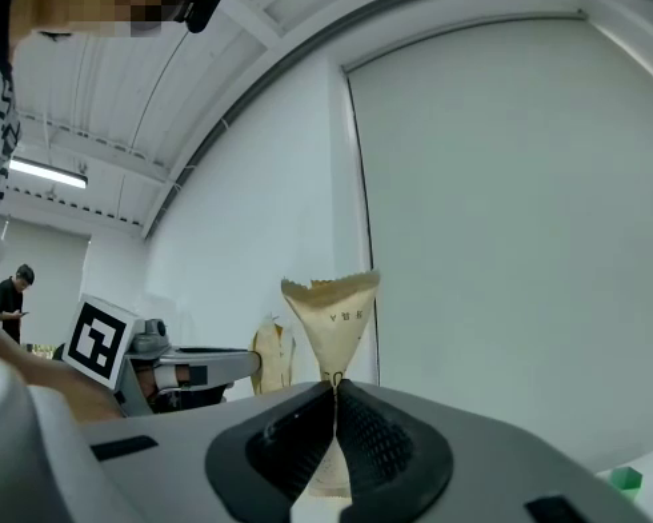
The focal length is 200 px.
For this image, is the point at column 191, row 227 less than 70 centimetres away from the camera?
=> no
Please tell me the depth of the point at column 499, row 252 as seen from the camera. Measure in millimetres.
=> Looks like 382 millimetres.
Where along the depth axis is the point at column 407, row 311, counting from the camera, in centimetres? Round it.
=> 48 centimetres from the camera.
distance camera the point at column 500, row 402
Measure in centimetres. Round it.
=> It's about 29 centimetres away.
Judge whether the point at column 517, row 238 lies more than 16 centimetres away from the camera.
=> yes
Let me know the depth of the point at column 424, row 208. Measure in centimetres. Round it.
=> Around 52 centimetres.
